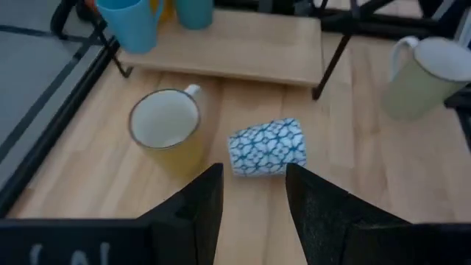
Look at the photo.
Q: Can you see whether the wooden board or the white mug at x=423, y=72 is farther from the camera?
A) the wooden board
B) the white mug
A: A
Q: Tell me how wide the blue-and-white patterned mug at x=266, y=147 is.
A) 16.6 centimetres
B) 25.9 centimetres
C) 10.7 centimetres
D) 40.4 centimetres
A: C
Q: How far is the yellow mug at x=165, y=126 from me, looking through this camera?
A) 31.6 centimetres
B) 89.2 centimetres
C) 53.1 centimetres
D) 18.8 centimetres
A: A
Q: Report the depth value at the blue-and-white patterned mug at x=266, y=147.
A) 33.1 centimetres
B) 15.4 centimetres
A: A
